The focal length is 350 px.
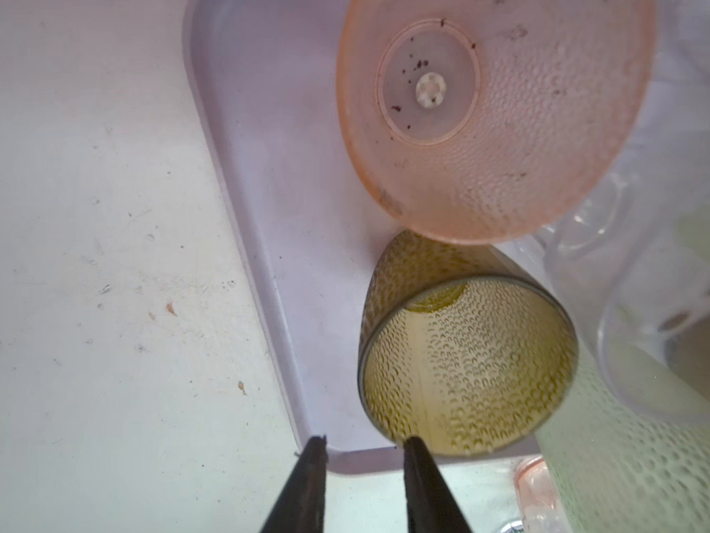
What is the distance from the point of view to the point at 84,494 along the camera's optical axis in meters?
0.27

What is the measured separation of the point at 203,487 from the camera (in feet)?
0.86

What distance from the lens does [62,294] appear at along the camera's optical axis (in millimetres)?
195

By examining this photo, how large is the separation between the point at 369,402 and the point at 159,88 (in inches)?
5.91

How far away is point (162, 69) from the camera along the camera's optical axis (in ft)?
0.49

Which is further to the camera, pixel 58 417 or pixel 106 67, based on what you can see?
pixel 58 417

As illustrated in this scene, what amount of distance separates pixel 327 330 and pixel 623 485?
0.467 feet

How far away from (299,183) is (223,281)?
0.07 m

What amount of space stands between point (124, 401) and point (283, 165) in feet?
0.59

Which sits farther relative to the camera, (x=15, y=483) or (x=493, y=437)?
(x=15, y=483)

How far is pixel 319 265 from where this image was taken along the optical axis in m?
0.18

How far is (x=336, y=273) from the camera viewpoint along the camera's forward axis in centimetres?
18.6

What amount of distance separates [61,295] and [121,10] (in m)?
0.14

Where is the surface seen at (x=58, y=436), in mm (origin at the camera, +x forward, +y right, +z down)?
(241, -200, 107)

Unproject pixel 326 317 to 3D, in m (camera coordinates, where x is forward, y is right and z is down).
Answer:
(0.198, -0.016, 0.027)

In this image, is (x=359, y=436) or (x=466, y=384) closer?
(x=466, y=384)

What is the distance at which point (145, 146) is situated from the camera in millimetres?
162

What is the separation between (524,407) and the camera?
12.7cm

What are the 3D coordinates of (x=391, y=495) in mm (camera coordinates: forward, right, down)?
(269, 29, 165)

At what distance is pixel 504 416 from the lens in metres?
0.13

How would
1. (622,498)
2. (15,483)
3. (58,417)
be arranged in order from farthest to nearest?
(15,483), (58,417), (622,498)

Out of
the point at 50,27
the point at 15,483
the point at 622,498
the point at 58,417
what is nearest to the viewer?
the point at 622,498

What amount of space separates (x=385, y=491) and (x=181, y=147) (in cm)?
25.8
